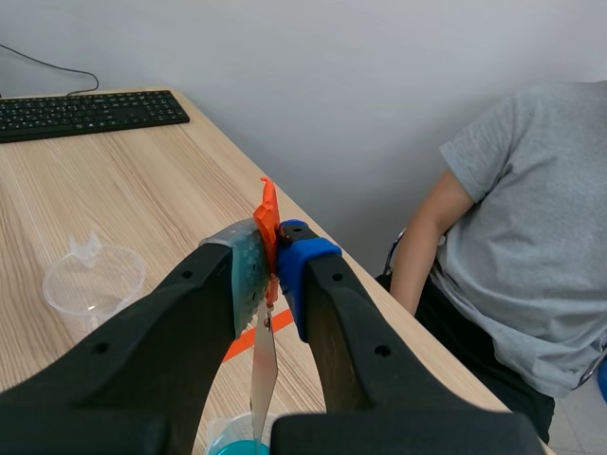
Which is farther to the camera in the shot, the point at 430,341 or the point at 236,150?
the point at 236,150

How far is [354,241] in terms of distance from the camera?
46.74 inches

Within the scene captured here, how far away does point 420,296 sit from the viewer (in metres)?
0.823

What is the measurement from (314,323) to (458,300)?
0.740 m

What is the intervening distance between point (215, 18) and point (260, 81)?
6.27 inches

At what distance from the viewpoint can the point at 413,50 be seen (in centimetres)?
81.3

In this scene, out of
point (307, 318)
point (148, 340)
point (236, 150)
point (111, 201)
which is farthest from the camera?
point (236, 150)

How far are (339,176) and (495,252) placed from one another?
1.511 feet

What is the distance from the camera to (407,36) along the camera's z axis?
79.5 centimetres

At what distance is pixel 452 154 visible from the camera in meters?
0.779

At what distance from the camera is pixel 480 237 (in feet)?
2.468

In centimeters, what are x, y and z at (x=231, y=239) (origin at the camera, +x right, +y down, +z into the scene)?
(-2.2, 0.4, 10.6)

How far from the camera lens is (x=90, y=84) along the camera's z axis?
2.895 feet

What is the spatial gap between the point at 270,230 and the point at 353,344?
0.199 ft

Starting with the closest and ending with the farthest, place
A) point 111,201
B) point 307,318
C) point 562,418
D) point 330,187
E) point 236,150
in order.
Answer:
point 307,318 < point 111,201 < point 236,150 < point 330,187 < point 562,418

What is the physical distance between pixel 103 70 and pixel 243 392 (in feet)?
2.678

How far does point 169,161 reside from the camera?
683 mm

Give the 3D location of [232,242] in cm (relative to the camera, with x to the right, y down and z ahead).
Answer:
(-2.1, 0.5, 10.4)

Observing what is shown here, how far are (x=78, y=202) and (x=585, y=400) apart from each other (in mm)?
1843

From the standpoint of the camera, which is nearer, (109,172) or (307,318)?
(307,318)

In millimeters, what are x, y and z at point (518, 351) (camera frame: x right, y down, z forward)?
(395, 237, 693)

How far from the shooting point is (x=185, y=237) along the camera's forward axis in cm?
56.3
